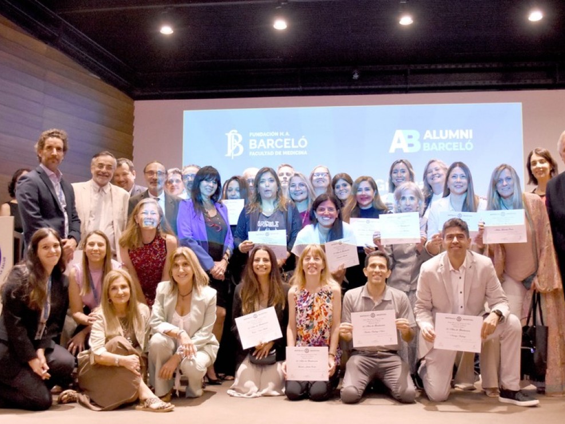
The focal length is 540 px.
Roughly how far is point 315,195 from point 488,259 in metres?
2.26

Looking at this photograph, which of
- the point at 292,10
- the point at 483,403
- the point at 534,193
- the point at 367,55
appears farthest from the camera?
the point at 367,55

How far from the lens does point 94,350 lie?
3.98 meters

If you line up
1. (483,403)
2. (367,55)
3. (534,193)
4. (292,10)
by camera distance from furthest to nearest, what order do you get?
(367,55) > (292,10) > (534,193) > (483,403)

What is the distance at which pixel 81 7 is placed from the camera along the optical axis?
6855 millimetres

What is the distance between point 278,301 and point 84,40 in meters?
5.20

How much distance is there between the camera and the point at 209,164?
8406mm

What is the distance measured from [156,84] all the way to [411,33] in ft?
13.7

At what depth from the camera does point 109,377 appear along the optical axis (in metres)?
3.93

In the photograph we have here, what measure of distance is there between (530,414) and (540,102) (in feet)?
19.3

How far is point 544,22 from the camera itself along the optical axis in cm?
679

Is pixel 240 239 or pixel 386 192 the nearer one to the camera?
pixel 240 239

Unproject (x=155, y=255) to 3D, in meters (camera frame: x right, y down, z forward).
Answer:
(-1.06, 0.37, 4.69)

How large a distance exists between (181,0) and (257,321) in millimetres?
4273

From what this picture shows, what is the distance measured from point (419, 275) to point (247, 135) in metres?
4.75

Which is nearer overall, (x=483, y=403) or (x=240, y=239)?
(x=483, y=403)

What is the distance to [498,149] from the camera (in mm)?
7653

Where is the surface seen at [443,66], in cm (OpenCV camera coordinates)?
(249, -225, 815)

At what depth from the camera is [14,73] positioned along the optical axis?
646cm

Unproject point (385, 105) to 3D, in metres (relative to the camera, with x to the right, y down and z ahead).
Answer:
(1.57, -1.63, 8.12)

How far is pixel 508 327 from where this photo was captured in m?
3.81

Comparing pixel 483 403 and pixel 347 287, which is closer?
pixel 483 403

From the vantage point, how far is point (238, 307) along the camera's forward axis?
454 centimetres
